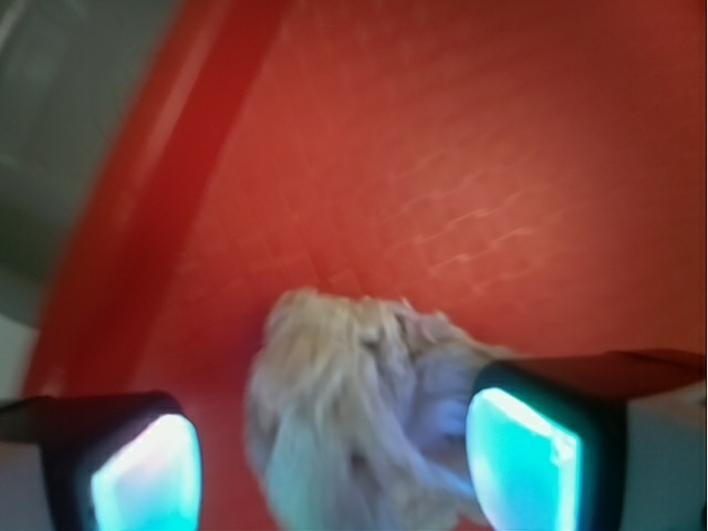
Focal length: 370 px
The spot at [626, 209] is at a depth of 4.4 in.
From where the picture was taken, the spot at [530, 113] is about 4.4 in away.
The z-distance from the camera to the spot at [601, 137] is 4.5 in.
